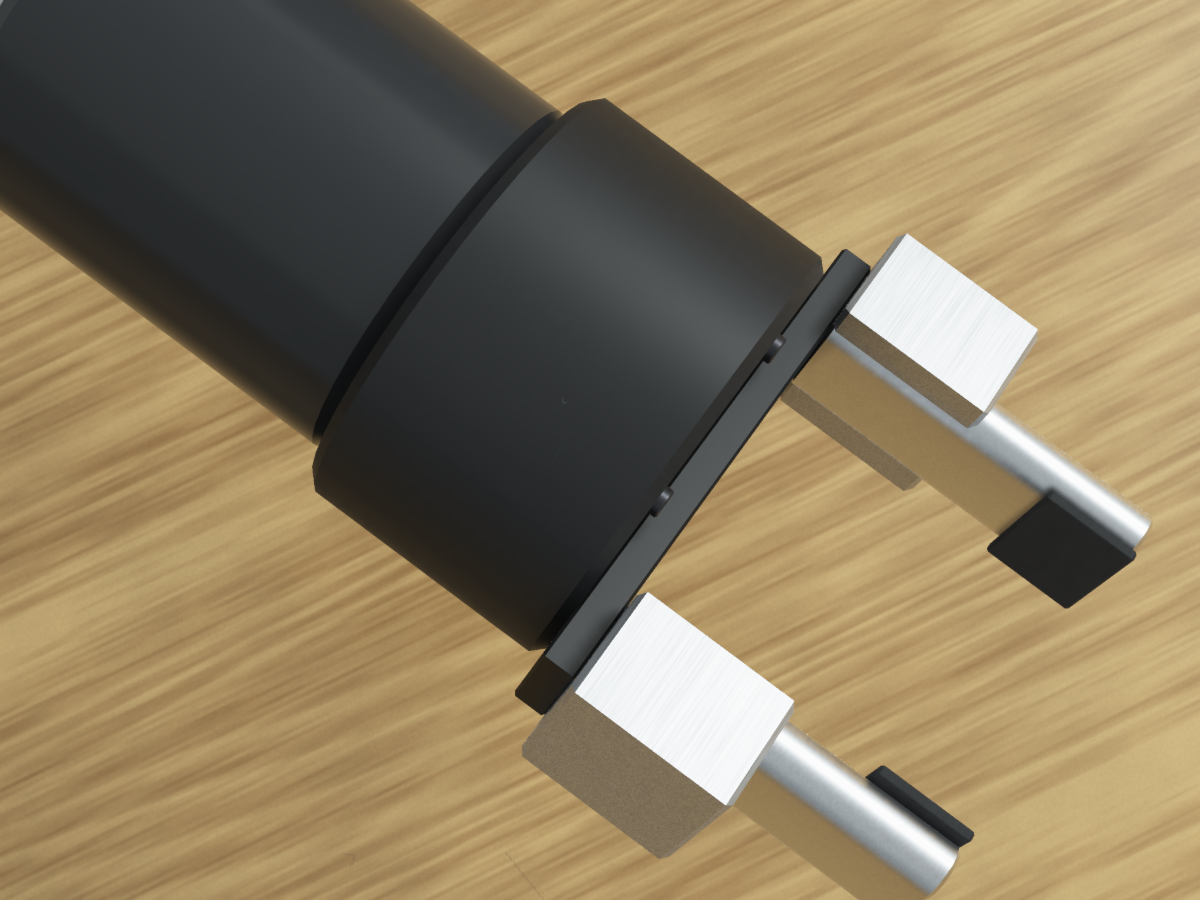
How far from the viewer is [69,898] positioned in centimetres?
55.2

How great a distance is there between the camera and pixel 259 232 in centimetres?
31.3

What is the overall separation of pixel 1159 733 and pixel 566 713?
29.2cm

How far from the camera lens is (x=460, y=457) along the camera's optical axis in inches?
12.15

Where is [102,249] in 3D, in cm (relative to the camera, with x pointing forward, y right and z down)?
(32.6, -7.6, -3.1)

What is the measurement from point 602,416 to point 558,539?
0.064 ft

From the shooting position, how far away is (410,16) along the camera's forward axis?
0.33 m

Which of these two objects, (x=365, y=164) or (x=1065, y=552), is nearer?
(x=365, y=164)

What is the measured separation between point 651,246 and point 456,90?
1.56 inches

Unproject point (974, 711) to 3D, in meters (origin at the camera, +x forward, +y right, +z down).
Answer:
(0.558, 0.098, 0.069)

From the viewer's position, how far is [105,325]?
0.57 m

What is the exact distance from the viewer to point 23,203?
1.080 feet

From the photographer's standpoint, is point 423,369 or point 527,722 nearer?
point 423,369

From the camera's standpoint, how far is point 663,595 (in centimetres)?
56.3

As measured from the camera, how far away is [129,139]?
31.3cm

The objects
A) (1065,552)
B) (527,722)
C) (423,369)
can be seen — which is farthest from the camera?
(527,722)

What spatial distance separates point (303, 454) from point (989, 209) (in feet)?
0.65

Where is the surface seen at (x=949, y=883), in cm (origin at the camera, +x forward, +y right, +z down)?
(55.1, 9.0, 11.2)

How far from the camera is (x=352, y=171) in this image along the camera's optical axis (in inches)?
12.24

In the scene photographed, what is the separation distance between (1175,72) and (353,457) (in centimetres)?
34.7

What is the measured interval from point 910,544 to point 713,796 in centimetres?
27.2

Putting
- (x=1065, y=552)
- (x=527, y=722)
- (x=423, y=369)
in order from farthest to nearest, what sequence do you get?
(x=527, y=722), (x=1065, y=552), (x=423, y=369)
